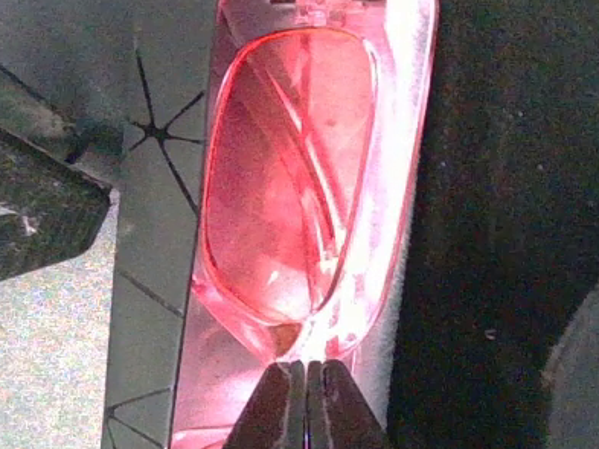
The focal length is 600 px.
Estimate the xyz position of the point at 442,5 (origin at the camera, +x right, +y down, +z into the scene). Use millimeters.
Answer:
(28, -42, 113)

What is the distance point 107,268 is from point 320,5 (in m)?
0.078

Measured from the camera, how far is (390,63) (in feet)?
0.318

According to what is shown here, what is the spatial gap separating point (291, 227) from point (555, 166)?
0.177ft

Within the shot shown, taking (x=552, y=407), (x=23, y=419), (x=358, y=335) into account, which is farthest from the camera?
(x=23, y=419)

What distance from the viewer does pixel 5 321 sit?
0.477 ft

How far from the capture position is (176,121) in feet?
0.327

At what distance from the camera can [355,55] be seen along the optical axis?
9.8 centimetres

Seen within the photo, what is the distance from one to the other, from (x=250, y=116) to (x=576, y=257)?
6.8cm

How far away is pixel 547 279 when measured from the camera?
0.389 ft

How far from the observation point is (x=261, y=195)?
104 millimetres

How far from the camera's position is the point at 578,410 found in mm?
119

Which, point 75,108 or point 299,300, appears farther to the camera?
point 75,108

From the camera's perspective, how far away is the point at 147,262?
0.338 feet

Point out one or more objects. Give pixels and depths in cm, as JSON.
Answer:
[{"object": "open black case", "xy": [151, 274], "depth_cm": 10.3}, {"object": "red-pink sunglasses", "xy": [296, 166], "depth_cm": 10.3}]

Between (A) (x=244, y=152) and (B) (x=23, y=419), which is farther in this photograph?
(B) (x=23, y=419)

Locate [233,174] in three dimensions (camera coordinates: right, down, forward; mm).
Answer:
(-11, -9, 104)

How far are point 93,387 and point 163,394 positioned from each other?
0.157 feet
